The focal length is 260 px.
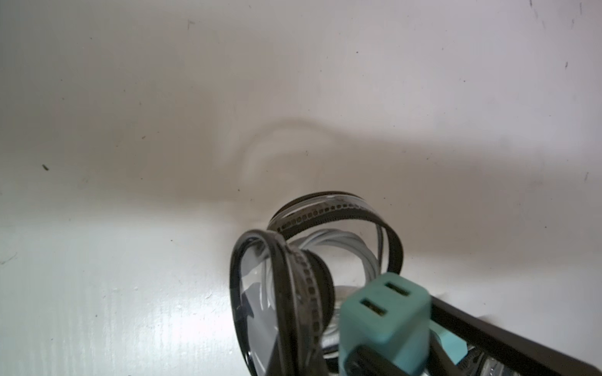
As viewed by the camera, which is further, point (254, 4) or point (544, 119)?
point (544, 119)

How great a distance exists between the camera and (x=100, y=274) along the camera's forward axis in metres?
0.147

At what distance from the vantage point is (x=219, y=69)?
16.9cm

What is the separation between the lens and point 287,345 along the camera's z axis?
2.89 inches

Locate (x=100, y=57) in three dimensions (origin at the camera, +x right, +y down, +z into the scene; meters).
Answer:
(-0.112, -0.068, 0.145)

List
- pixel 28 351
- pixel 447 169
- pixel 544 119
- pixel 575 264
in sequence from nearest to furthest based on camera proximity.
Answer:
1. pixel 28 351
2. pixel 447 169
3. pixel 544 119
4. pixel 575 264

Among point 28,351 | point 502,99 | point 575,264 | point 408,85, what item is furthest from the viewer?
point 575,264

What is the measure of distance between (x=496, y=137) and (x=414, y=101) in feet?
0.380

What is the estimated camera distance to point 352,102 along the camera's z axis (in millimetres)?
206

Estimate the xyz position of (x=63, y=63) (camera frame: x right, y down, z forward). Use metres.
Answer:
(-0.128, -0.063, 0.139)

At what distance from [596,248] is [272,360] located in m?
0.514

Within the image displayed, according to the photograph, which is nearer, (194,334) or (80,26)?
(80,26)

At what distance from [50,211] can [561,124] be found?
0.492m

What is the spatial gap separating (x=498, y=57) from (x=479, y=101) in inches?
1.96

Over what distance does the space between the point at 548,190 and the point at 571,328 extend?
0.197 meters

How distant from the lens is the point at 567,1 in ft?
1.010

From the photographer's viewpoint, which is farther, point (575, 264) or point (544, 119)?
point (575, 264)

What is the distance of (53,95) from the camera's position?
0.452ft

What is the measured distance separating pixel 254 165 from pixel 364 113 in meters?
0.098

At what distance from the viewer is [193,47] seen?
0.162 metres

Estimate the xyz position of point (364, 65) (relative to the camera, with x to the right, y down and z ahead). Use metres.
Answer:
(0.050, -0.091, 0.209)

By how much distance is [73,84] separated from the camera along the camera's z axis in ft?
0.462

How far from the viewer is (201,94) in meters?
0.165
